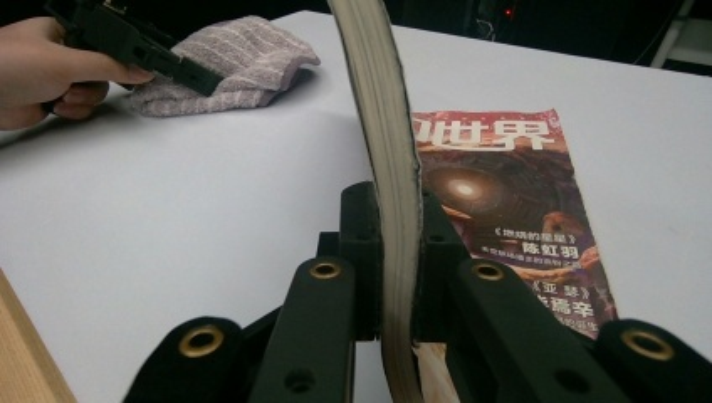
What's the camera's distance to the cover @ [504, 193]? No need to be exact. Don't use digits.
Answer: Twenty-two centimetres.
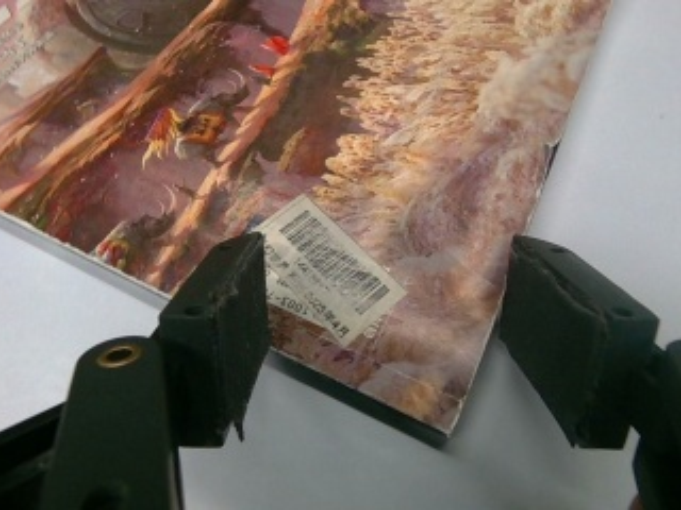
What's the camera's distance to the magazine @ [377, 309]? No need to be exact. Don't use digits.
Answer: Eleven centimetres.
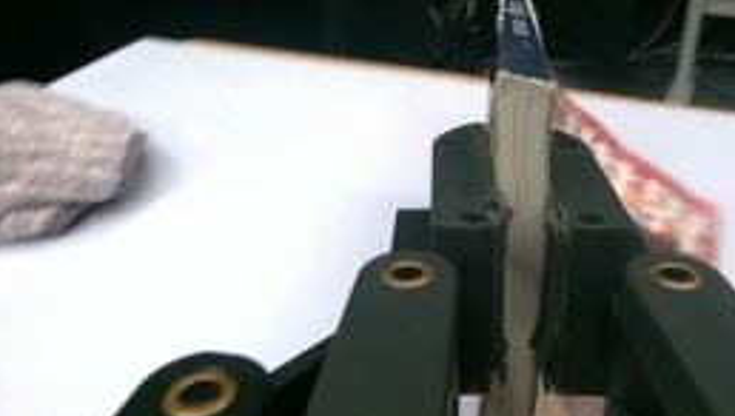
What's the camera's distance to pixel [44, 209]? No need to be exact. Don't use digits.
Answer: Thirty-eight centimetres.
